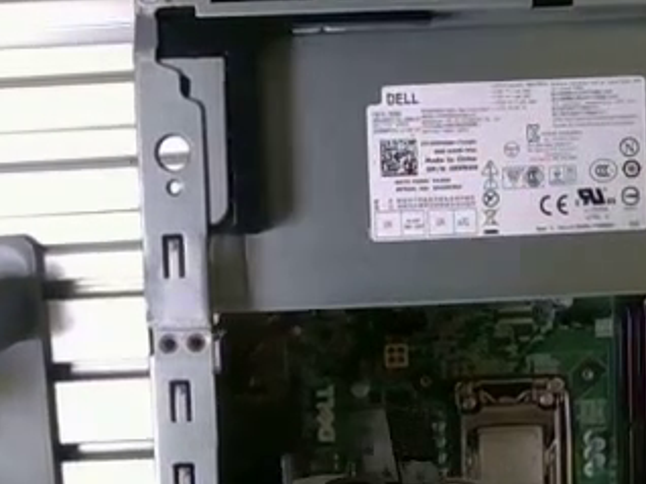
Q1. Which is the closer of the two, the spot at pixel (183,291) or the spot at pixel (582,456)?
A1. Closer: the spot at pixel (183,291)

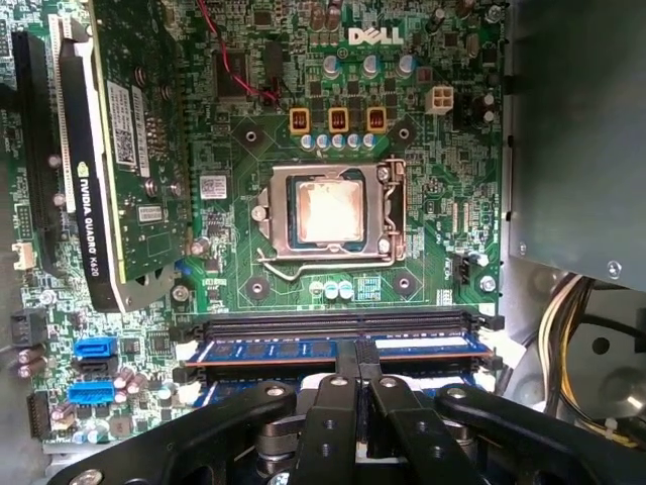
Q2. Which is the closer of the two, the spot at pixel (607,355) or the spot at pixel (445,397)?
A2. Closer: the spot at pixel (445,397)

